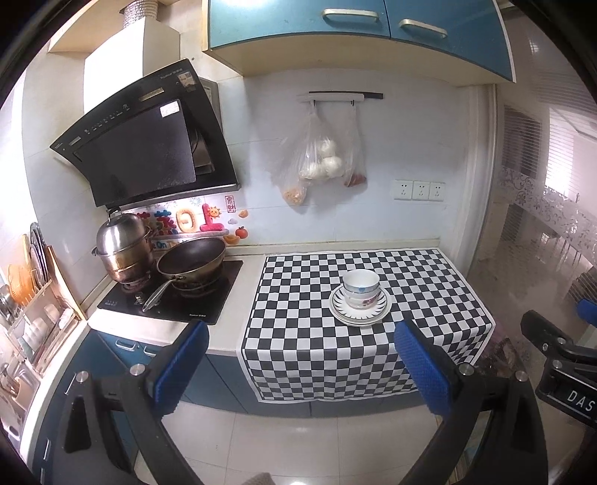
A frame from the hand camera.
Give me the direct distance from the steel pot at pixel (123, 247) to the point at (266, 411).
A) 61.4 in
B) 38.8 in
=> B) 38.8 in
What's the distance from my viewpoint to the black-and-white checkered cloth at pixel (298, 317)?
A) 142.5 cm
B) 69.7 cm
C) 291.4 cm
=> B) 69.7 cm
